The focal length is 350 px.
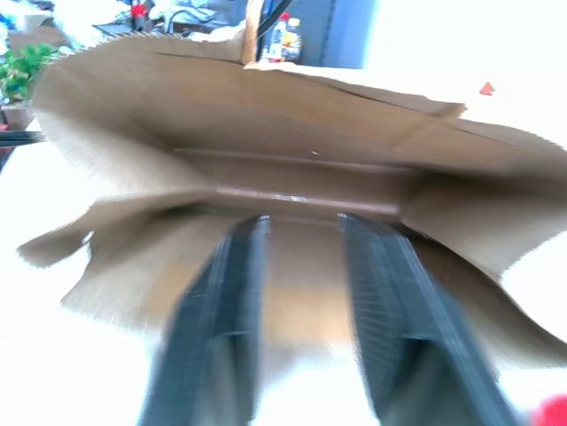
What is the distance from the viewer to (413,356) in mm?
61

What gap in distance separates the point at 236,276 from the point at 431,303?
3.6 centimetres

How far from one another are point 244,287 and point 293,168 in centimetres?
14.8

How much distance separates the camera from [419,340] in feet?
0.195

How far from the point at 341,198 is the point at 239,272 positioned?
155 millimetres

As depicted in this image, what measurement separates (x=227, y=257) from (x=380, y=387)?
40 mm

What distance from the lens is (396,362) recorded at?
0.206 ft

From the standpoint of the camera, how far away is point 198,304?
66 millimetres

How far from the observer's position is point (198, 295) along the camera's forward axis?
6.7cm

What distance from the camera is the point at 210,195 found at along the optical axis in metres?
0.210

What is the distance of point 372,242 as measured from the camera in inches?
3.04

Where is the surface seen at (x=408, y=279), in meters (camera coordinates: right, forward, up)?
(0.025, 0.068, -0.013)

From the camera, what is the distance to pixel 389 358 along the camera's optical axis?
0.065 meters

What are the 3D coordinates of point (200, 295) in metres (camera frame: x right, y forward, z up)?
(-0.015, 0.067, -0.016)

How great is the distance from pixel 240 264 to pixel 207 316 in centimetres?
1.3

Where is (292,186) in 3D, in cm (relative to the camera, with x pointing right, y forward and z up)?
(0.8, 21.5, 1.5)

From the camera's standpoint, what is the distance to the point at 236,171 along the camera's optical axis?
0.212m
